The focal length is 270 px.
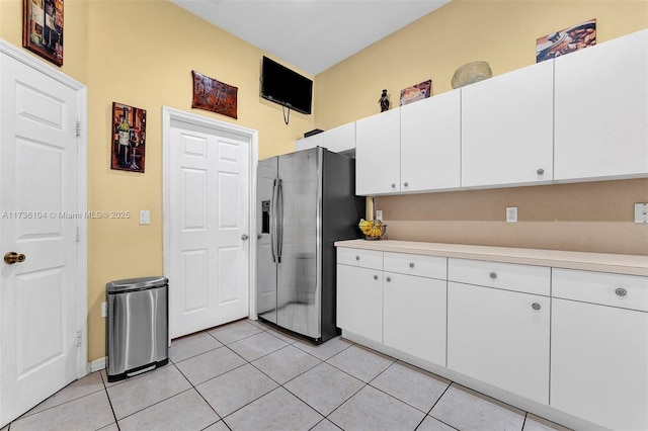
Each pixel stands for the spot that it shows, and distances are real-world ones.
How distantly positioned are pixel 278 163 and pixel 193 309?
5.70 feet

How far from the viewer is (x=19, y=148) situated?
164 cm

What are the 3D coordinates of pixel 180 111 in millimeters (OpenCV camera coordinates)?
(-1385, -1003, 2592)

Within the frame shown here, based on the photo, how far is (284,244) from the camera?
2811mm

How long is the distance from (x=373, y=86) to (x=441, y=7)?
0.93 m

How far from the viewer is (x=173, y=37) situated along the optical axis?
8.45 ft

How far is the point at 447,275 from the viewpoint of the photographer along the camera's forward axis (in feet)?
6.24

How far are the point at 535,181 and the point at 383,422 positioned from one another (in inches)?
71.2

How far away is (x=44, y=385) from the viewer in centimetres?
173

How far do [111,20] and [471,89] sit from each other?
2.94 m

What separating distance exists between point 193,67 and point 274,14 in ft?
3.19

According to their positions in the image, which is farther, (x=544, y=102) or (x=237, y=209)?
(x=237, y=209)

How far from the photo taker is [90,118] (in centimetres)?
210

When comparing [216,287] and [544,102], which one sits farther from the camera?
[216,287]

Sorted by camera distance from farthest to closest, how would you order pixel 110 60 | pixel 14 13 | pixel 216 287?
pixel 216 287 > pixel 110 60 > pixel 14 13

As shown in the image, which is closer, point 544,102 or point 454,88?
point 544,102

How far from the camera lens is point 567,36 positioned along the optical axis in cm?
194

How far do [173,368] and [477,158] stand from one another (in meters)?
2.87

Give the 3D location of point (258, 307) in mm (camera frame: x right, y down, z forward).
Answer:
(-762, 1069, 3129)

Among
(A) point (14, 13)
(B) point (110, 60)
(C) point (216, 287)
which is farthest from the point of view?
(C) point (216, 287)

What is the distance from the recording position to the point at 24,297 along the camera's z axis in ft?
5.41

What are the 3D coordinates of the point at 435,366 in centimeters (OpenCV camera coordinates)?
(84, 114, 201)

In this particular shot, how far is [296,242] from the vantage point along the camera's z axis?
270 cm
